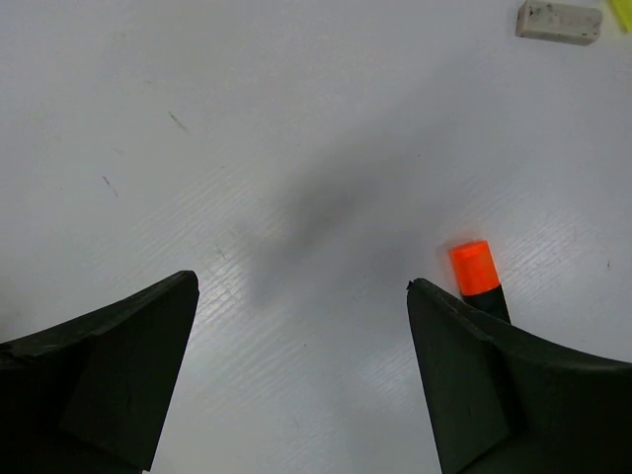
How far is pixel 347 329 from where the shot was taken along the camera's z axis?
274mm

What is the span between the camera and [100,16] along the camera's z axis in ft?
0.861

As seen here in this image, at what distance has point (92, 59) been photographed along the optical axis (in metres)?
0.263

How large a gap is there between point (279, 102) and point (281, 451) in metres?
0.247

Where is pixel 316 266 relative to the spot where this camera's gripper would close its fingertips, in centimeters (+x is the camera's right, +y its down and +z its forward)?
(0.6, 0.1, 12.3)

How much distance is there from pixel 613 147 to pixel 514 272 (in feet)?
0.376

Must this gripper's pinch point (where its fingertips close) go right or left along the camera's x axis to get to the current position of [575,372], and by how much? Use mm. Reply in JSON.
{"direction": "right", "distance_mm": 42}

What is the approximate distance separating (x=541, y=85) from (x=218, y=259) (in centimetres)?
26.0

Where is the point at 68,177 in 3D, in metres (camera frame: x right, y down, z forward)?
(-0.171, -0.044, 0.265)

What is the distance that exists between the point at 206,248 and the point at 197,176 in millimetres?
50

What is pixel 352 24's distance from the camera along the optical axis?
0.268 m

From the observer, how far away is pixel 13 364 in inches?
2.43

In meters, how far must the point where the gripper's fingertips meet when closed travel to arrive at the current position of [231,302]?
0.135

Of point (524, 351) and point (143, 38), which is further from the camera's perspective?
point (143, 38)

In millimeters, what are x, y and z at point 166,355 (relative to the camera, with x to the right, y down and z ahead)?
(-47, 36, 121)

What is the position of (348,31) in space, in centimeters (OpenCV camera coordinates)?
(2.2, -14.6, 26.8)

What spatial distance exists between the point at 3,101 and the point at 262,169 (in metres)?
0.182

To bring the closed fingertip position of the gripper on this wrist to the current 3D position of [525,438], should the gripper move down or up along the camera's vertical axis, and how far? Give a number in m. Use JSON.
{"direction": "down", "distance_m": 0.018}

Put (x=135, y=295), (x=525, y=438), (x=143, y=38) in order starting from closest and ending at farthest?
(x=525, y=438) → (x=135, y=295) → (x=143, y=38)

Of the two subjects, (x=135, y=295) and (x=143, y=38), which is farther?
(x=143, y=38)

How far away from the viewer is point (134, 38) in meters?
0.264

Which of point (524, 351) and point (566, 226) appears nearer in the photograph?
point (524, 351)

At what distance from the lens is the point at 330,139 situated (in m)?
0.270

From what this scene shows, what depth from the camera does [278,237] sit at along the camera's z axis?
271mm

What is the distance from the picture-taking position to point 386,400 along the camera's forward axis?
10.89 inches

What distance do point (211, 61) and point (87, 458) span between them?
0.825 ft

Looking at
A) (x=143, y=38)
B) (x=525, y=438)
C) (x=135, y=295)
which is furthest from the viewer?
(x=143, y=38)
